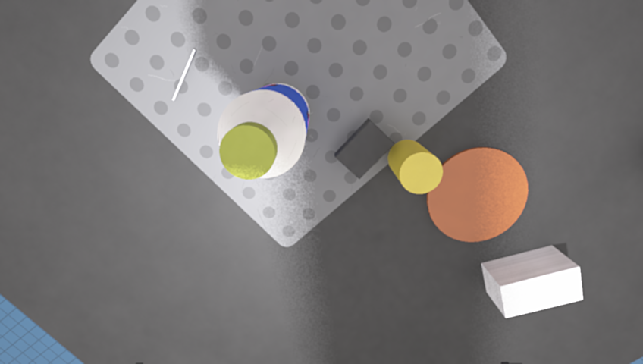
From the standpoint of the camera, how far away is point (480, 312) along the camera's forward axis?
42.7 centimetres

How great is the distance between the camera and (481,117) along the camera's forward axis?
361 mm

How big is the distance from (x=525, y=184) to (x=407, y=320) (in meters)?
0.196

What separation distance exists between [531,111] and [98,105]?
41.5 centimetres

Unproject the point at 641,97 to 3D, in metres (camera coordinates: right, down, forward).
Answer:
(0.305, -0.080, 0.356)

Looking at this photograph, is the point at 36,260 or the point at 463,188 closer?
the point at 463,188

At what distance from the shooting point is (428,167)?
1.037 feet

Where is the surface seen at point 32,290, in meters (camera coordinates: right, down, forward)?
(-0.321, 0.120, 0.416)

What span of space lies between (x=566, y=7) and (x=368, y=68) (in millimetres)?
181

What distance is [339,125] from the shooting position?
1.190 feet

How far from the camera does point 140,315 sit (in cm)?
42.6

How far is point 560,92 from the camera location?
0.354m

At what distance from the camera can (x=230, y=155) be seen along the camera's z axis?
0.201 meters

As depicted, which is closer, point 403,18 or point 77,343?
point 403,18

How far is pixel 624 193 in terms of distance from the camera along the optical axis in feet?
1.262

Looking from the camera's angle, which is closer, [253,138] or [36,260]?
[253,138]

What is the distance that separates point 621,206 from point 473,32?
0.797 ft
